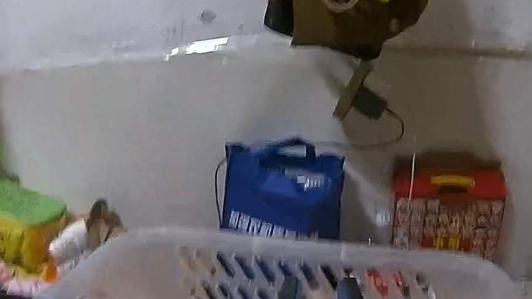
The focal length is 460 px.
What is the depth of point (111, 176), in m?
1.063
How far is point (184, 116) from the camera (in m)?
1.008
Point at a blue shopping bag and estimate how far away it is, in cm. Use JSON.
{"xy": [284, 188], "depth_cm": 90.1}
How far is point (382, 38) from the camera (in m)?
0.751
